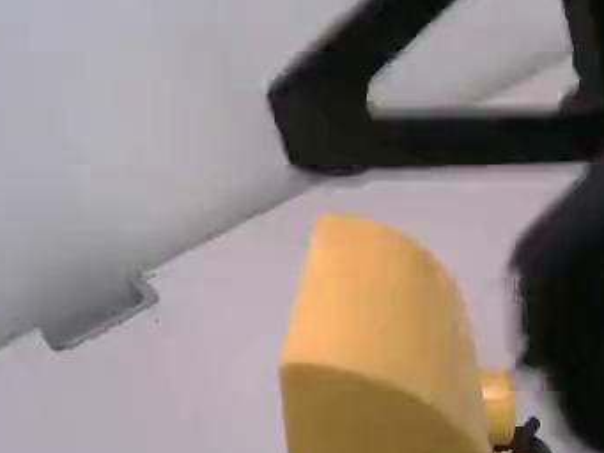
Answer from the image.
How far does the block at (388, 450) lie from the point of view of this shot? I need it in millimeters. Leave out the unit.
=> 59
How far does pixel (411, 271) lie from the point of view of this shot? I need it in millimeters. Leave out the unit.
=> 76
How far does pixel (355, 91) lie from the point of view of this shot? I need it in millimeters. Leave out the unit.
=> 112
How far does pixel (259, 188) lie from the point of view of this shot? I need it in millimeters. Leave out the unit.
=> 527
How far does pixel (202, 7) lie from the point of view of this shot? I need it in millimeters. Leave out the unit.
=> 440
How far does pixel (401, 124) lie from the point of view of this shot? I need it in millimeters. Leave out the unit.
=> 115
Does pixel (549, 13) or pixel (594, 128) sit farther from the camera?
=> pixel (549, 13)
